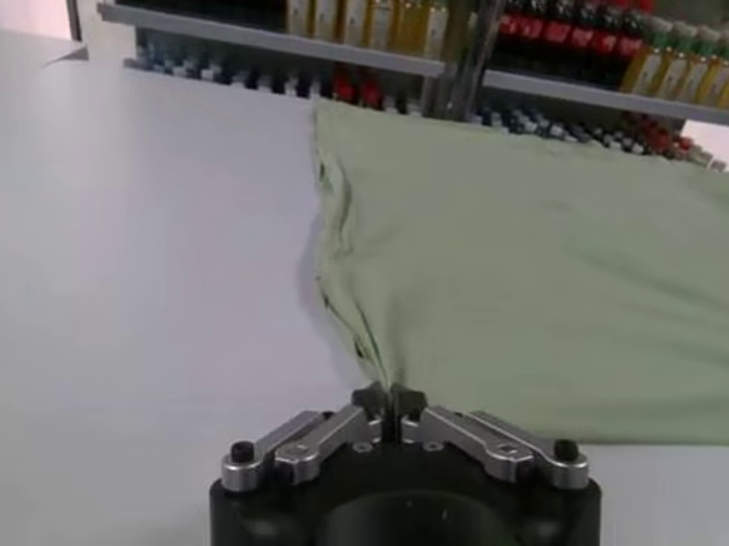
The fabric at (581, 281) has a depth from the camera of 14.0 inches.
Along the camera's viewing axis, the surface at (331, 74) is 59.0 inches out.
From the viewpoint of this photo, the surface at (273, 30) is 49.2 inches away.
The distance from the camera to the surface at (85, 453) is 7.2 inches.
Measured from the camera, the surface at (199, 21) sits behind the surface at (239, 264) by 35.8 inches.
